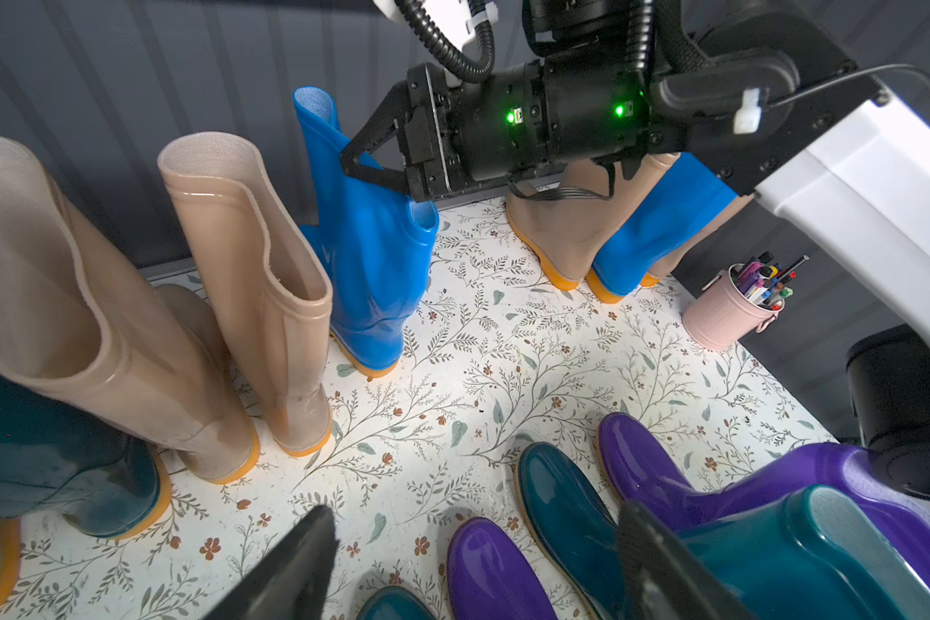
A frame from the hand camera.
For alignment with the bright blue rain boot near (x=367, y=247), is a left correction of the hand required? Return a boolean. Answer: true
Work out how far the bright blue rain boot near (x=367, y=247) is from the camera's viewpoint. (Unit: inches) Answer: It's 11.8 inches away.
